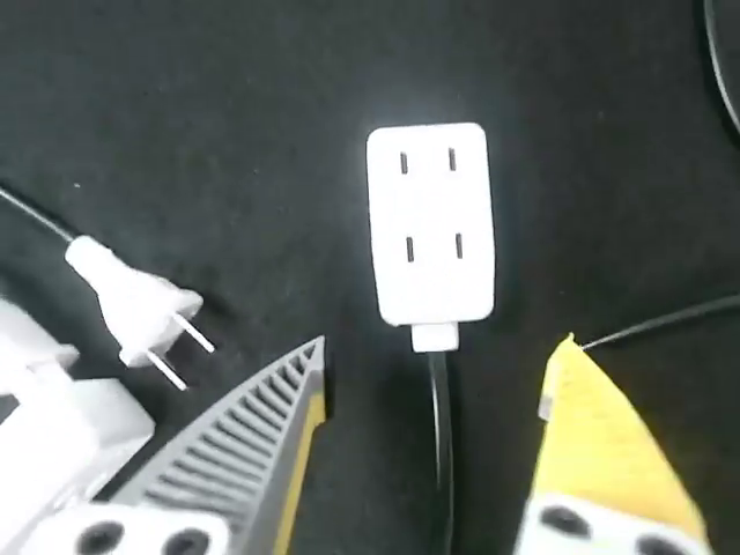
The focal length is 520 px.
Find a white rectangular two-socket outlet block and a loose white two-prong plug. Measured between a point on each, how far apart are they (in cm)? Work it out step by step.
White rectangular two-socket outlet block: pixel (430, 226), depth ≈ 13.0 cm
Loose white two-prong plug: pixel (135, 311), depth ≈ 13.5 cm
Gap in the image plane ≈ 7.8 cm
Depth gap = 13.5 - 13.0 = 0.5 cm
Distance = √(gap in the image plane² + depth gap²) = √(7.8² + 0.5²) = 7.8 cm
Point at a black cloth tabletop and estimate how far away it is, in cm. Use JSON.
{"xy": [601, 94], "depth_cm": 14.9}
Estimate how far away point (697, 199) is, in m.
0.145
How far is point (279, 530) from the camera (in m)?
0.086
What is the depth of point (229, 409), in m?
0.100
